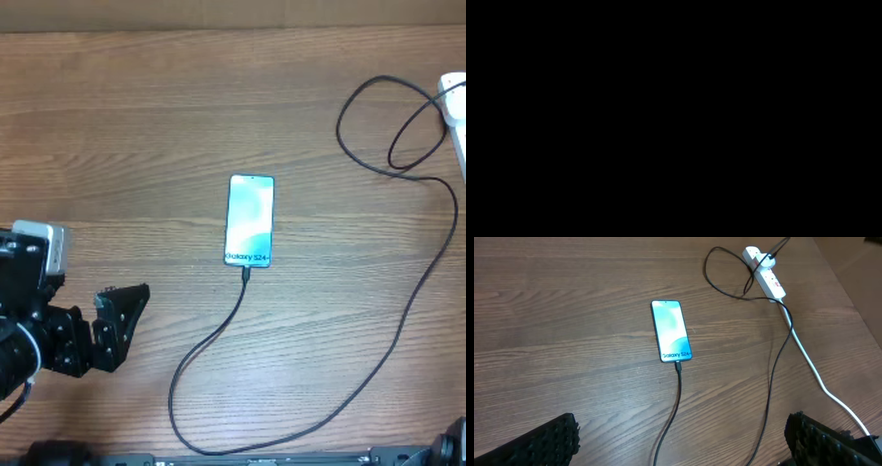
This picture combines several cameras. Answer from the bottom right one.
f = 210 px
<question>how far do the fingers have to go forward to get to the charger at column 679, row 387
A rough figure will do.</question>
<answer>around 30 cm</answer>
